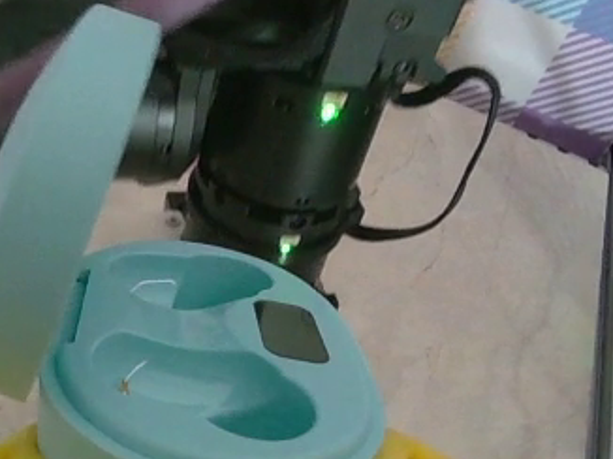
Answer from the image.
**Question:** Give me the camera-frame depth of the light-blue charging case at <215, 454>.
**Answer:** 68 millimetres

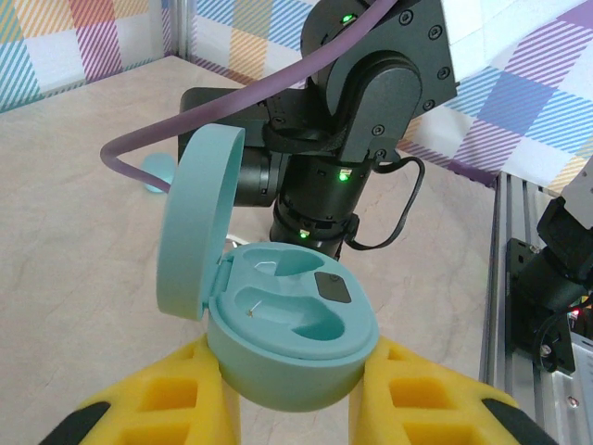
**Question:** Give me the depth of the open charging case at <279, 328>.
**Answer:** 75 millimetres

